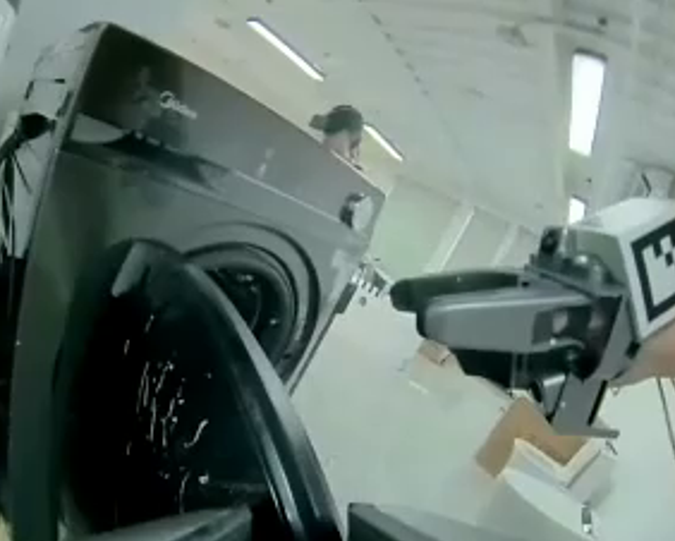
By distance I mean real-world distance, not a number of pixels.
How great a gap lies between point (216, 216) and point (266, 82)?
5445mm

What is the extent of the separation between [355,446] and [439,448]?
845 mm

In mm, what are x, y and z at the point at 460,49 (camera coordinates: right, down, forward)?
(1074, -1918, 2923)

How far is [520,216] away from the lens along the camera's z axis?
247.63 inches

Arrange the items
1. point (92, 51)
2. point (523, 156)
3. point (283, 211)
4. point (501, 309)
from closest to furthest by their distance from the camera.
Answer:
point (501, 309) < point (92, 51) < point (283, 211) < point (523, 156)

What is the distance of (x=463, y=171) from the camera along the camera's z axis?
19.165ft

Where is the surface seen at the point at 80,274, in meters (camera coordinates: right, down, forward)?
(-0.285, -0.005, 0.345)

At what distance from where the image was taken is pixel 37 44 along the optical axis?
1048mm

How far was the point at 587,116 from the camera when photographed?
7.265 feet

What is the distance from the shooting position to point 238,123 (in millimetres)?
423

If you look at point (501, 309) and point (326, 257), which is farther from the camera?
point (326, 257)

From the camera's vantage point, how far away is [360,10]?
3009 millimetres

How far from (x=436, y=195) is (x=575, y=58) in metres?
4.609

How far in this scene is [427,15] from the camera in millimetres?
2685

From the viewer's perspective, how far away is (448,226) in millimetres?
6279

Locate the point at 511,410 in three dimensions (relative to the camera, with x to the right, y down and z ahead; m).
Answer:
(1.359, 1.030, 2.532)

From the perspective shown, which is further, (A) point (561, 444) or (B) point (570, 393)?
(A) point (561, 444)

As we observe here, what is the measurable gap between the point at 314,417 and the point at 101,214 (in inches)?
81.26

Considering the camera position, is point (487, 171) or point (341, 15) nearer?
point (341, 15)

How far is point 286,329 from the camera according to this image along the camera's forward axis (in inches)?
27.21

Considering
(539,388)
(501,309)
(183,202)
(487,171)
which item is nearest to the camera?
(501,309)

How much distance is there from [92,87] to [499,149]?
15.899 ft

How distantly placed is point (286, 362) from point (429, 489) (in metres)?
1.786
